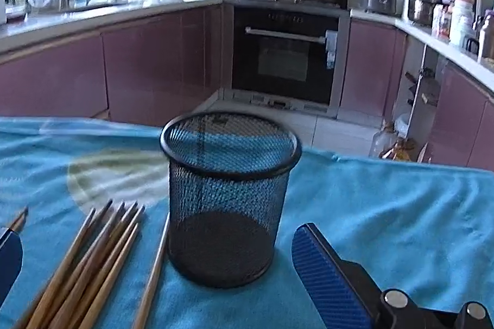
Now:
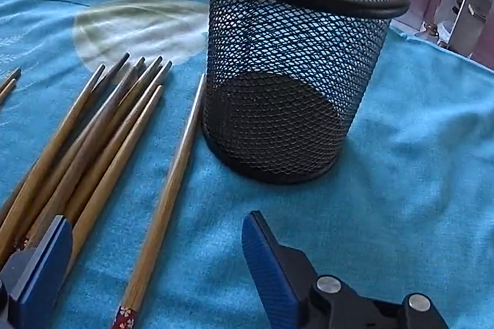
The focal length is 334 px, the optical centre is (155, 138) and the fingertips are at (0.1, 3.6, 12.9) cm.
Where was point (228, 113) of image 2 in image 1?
[186, 242]
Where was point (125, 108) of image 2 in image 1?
[113, 240]
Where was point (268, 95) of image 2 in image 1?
[210, 230]
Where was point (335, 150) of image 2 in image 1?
[267, 258]
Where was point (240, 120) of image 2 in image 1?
[195, 246]
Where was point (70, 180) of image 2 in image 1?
[77, 291]
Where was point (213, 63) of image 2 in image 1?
[173, 209]
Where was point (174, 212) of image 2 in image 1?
[151, 309]
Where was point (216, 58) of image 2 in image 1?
[176, 205]
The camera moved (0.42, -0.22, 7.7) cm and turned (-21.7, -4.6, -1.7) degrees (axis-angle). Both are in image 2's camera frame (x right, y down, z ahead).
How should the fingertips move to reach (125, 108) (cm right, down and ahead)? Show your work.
Match in image 1: (113, 240)
Lens distortion: too large to triangulate
Estimated depth ≈ 19.3 cm
Right of the camera = (x − centre x) × depth ÷ focal length = (125 − 155) × 19.3 ÷ 334 = -1.7 cm
Down from the camera = (y − centre y) × depth ÷ focal length = (108 − 138) × 19.3 ÷ 334 = -1.7 cm
From the fingertips = (right, down, depth) − fingertips = (-1.7, -1.7, 19.3) − (0.1, 3.6, 12.9) = (-1.8, -5.3, 6.4) cm
Between the fingers? no
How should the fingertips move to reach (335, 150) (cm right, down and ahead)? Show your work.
Match in image 1: (267, 258)
Lens distortion: too large to triangulate
Estimated depth ≈ 14.9 cm
Right of the camera ≈ 9.0 cm
Down from the camera ≈ 0.6 cm
From the fingertips = (right, down, depth) − fingertips = (9.0, 0.6, 14.9) − (0.1, 3.6, 12.9) = (8.9, -3.0, 2.0) cm
Between the fingers? no
